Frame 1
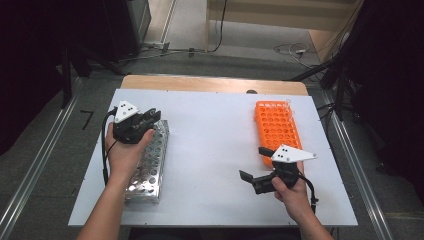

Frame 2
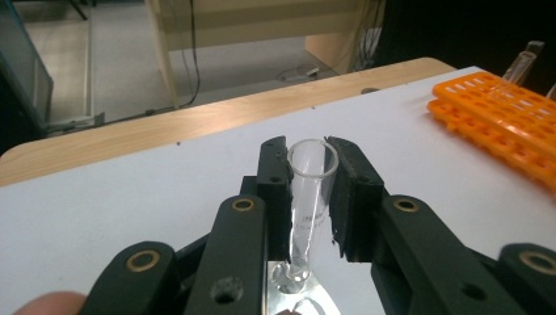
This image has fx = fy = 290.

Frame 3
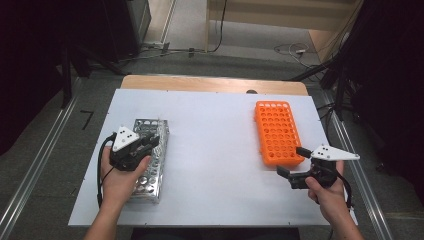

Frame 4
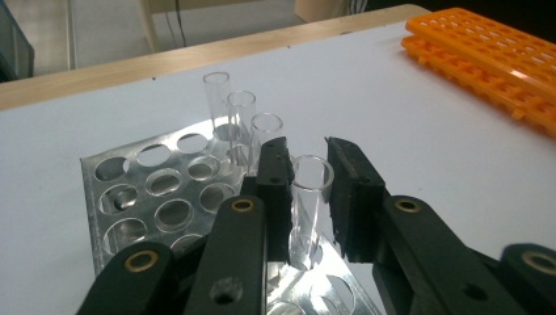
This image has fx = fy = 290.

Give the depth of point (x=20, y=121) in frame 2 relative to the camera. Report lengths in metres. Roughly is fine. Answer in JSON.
{"result_m": 1.12}
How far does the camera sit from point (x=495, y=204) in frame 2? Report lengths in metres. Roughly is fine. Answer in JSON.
{"result_m": 0.31}
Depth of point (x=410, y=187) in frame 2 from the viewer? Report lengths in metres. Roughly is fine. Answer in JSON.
{"result_m": 0.32}
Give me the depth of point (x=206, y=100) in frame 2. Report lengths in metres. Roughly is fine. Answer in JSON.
{"result_m": 1.65}
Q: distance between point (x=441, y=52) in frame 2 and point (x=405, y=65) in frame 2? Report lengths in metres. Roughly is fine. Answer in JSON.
{"result_m": 0.78}
